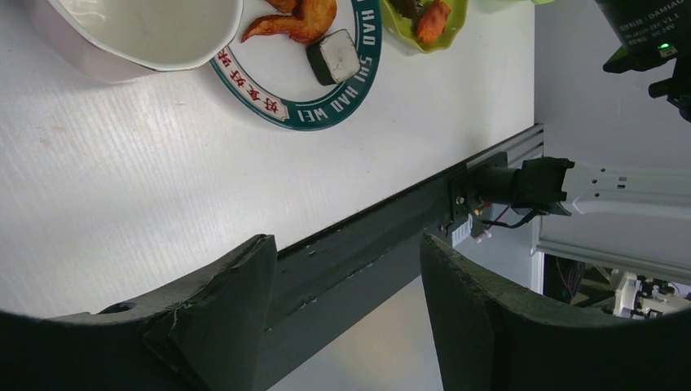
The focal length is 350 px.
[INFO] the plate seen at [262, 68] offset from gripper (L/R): 74 millimetres to the left
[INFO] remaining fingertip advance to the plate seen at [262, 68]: 196 millimetres
